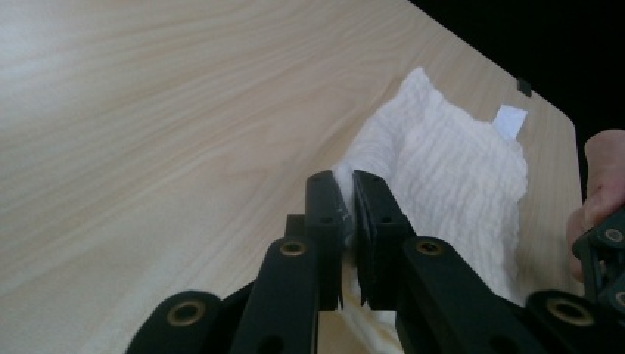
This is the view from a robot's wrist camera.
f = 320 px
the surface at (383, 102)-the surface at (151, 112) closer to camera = The surface at (151, 112).
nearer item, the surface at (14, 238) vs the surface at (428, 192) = The surface at (14, 238).
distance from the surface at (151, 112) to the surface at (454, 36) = 44.9 cm.
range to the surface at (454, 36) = 46.8 cm.
